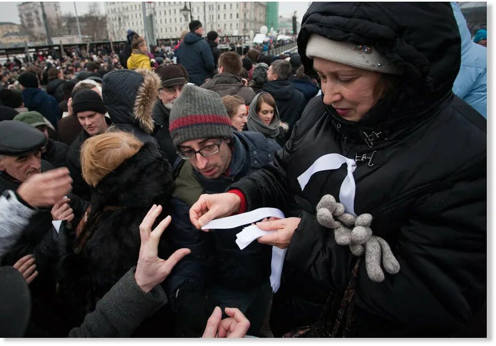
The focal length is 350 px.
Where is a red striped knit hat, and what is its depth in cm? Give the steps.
Location: (198, 116)
Endpoints: (170, 117), (228, 116)
Size in pixels = sqrt((228 - 170)^2 + (117 - 116)^2) = 58 px
Physical size: about 20.0 cm
Depth = focal length * physical size / size in pixels = 350 * 20.0 / 58 = 120.7 cm
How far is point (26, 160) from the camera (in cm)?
135.3
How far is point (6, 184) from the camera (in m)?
1.317
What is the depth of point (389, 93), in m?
0.701
